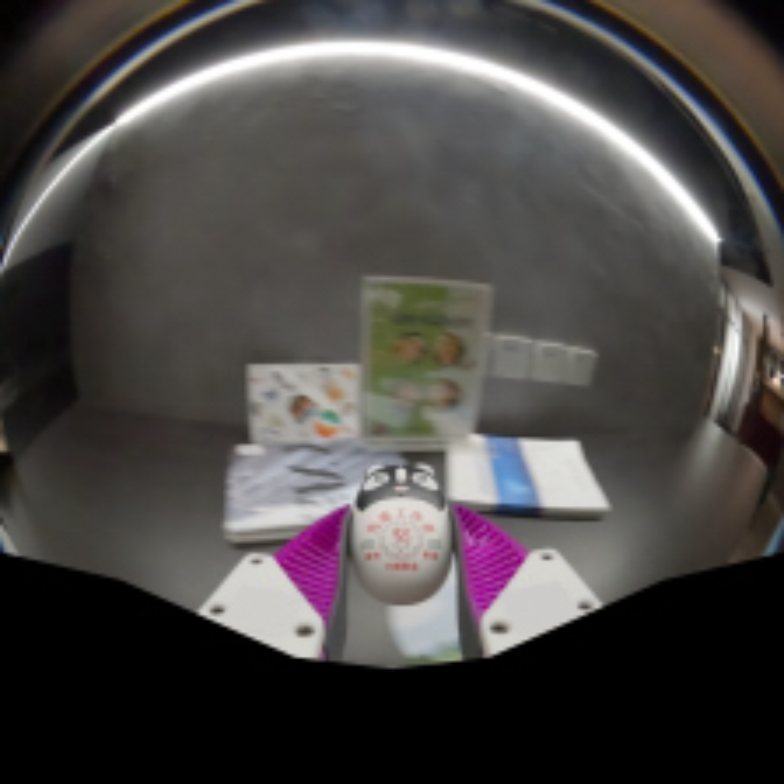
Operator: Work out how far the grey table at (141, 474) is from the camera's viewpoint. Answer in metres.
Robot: Approximately 0.388 metres.
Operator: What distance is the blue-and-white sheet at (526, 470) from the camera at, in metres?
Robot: Approximately 0.511 metres.
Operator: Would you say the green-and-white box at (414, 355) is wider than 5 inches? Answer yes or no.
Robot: Yes.
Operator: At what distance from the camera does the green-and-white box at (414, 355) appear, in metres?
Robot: Approximately 0.523 metres.
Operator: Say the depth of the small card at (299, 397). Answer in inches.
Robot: Approximately 22.2 inches.
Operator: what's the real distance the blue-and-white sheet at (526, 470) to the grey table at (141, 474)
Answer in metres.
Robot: Approximately 0.705 metres.
